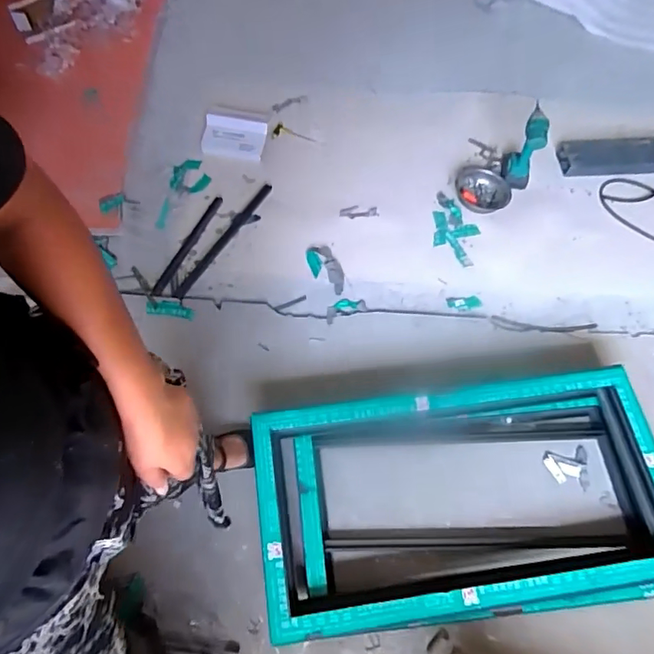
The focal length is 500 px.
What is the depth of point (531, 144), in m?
1.57
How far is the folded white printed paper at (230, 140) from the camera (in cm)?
175.4
